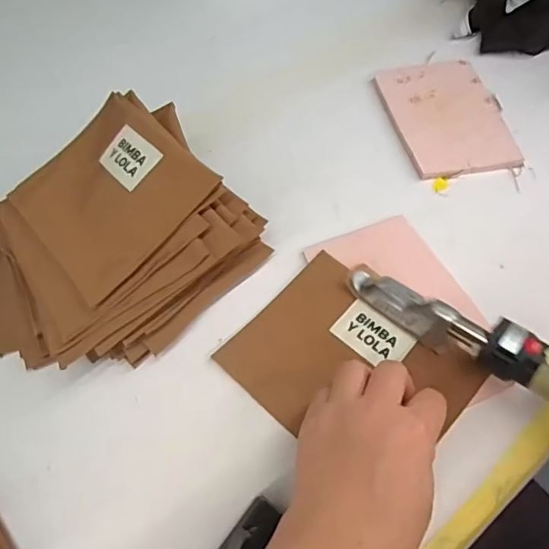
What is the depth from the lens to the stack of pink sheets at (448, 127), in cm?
52.7
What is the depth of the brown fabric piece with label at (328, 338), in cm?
37.6
